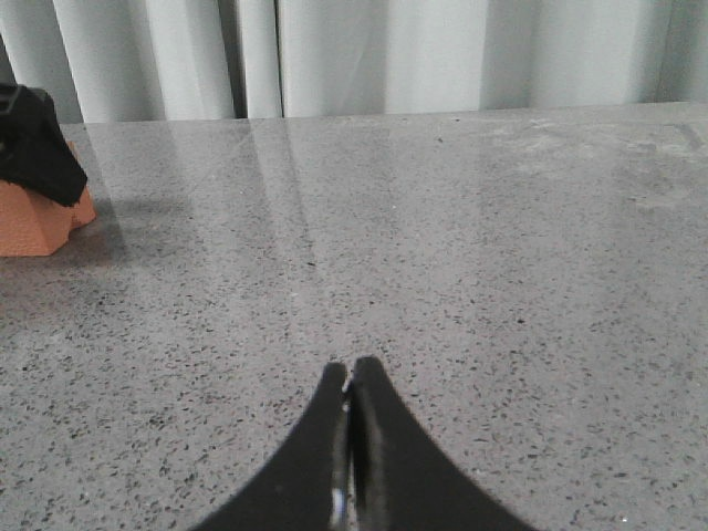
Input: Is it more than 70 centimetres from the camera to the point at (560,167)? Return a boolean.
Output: false
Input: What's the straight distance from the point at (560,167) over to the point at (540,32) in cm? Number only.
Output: 23.0
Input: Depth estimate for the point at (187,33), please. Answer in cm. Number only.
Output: 61.4
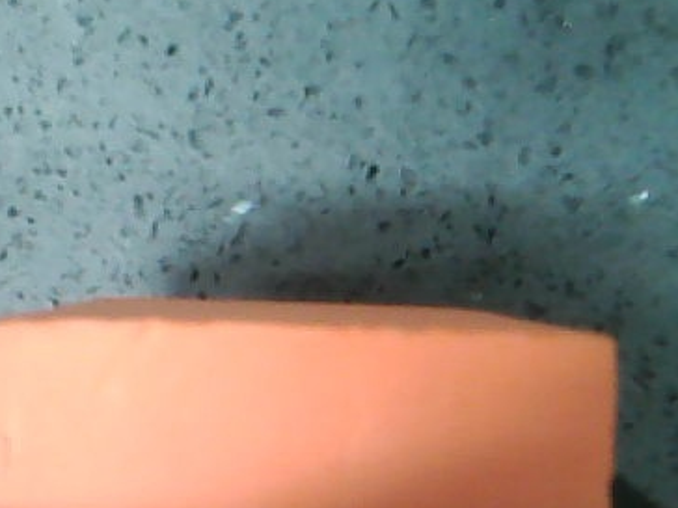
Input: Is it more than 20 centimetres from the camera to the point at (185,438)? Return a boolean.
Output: false
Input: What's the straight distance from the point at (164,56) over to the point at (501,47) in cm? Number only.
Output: 6.0
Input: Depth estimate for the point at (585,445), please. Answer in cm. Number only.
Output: 8.6
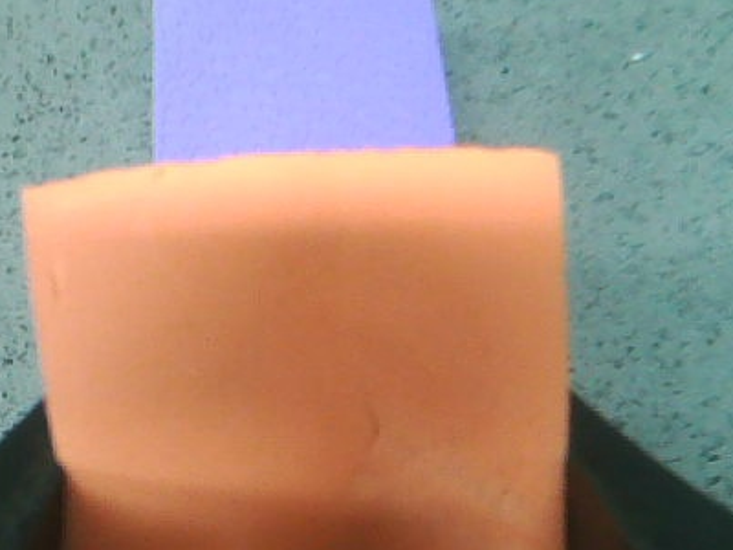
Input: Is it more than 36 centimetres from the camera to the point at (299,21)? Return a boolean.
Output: false
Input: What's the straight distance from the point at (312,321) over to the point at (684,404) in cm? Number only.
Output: 15.7
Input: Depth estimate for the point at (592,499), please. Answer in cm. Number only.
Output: 8.9
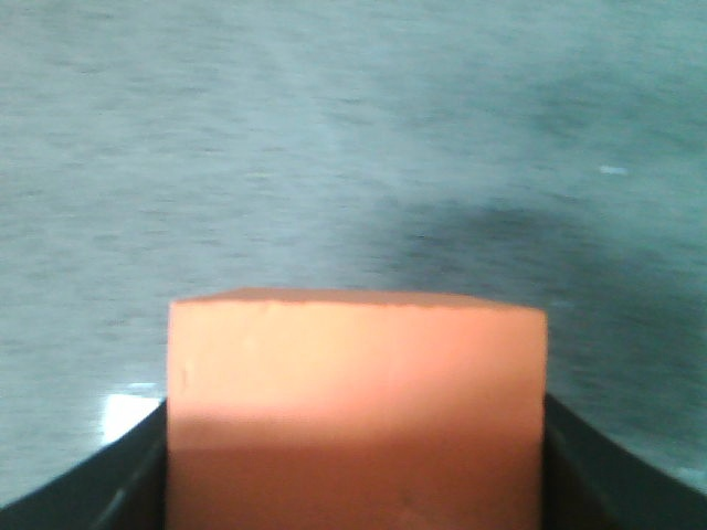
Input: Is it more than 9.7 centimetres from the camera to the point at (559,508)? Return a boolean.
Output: false
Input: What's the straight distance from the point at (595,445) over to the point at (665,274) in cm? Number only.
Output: 14.8
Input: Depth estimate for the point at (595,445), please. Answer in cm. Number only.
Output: 7.7
